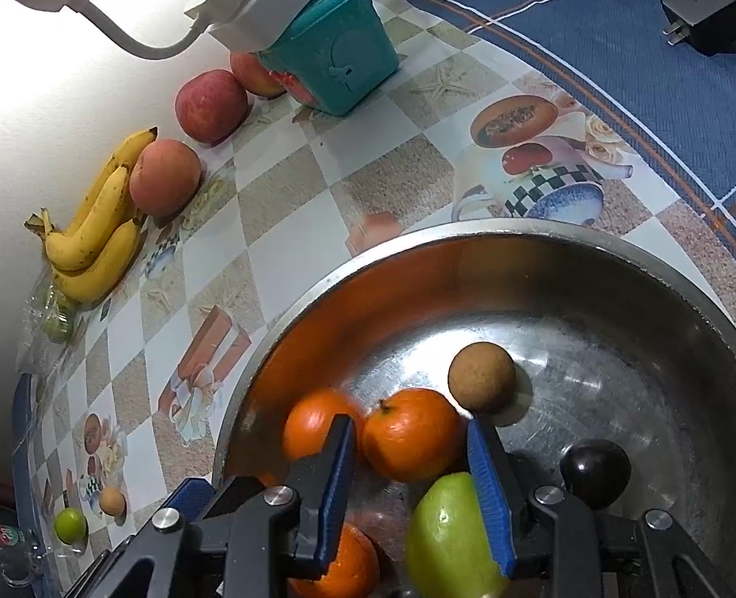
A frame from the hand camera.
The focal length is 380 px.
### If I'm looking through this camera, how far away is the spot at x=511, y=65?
roughly 0.203 m

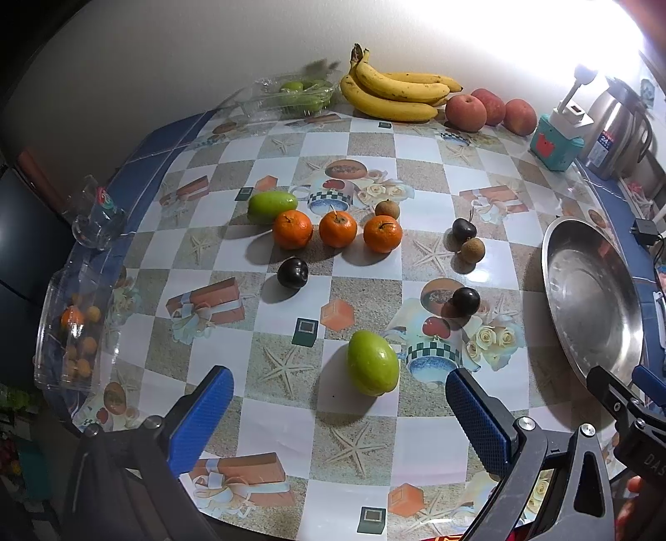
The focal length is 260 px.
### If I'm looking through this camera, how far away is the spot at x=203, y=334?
roughly 0.229 m

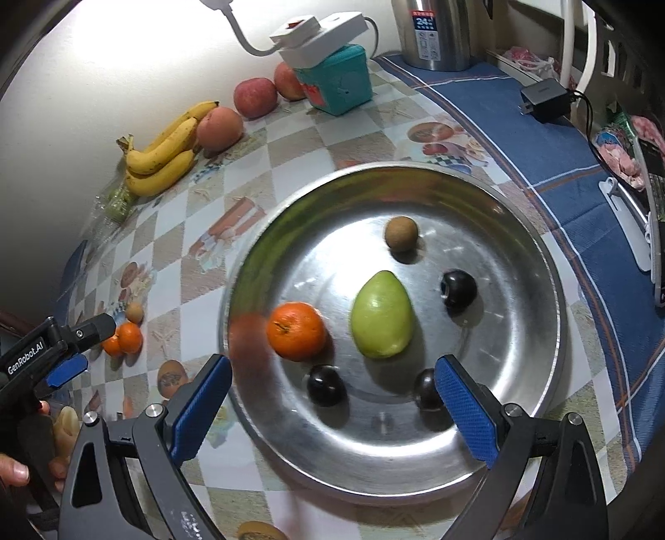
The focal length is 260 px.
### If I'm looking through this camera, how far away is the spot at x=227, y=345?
roughly 0.166 m

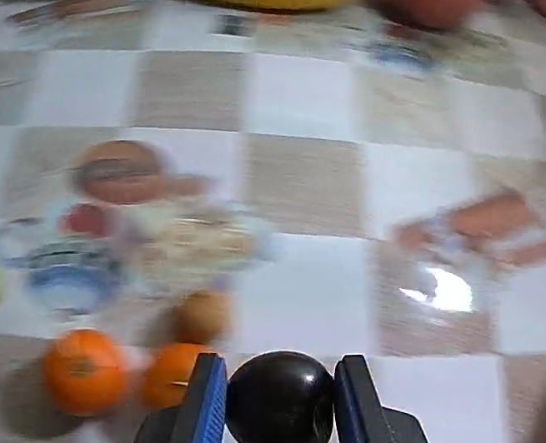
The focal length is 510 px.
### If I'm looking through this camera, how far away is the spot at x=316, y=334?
roughly 0.235 m

